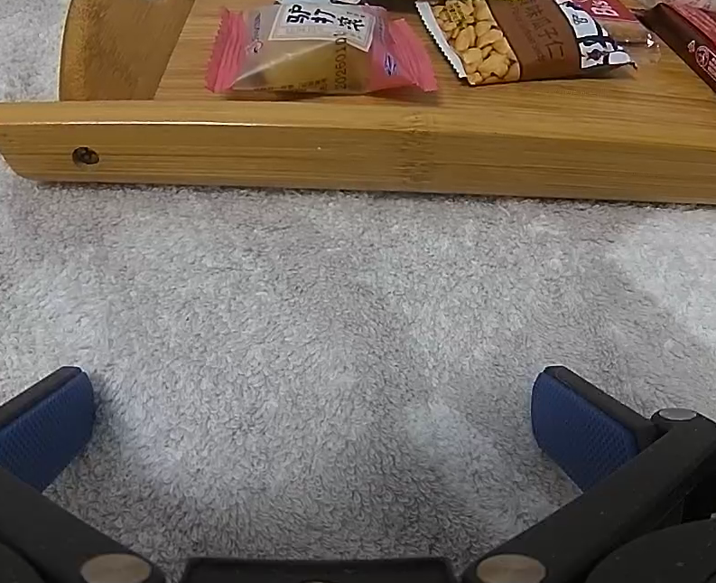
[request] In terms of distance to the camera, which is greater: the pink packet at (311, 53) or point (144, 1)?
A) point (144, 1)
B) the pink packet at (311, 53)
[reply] A)
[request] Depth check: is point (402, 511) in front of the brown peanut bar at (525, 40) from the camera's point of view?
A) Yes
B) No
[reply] A)
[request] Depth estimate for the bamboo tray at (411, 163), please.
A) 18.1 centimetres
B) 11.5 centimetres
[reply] A)
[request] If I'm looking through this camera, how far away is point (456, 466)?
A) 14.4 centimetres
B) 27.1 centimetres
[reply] A)
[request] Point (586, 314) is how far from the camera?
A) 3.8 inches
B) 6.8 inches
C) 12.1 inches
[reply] B)
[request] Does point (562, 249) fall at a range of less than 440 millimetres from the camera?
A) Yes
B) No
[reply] A)
